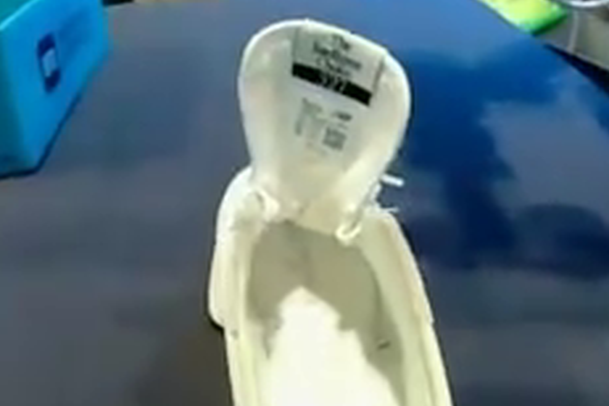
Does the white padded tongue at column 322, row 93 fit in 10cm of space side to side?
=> Yep
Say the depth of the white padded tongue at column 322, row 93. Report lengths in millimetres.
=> 218mm
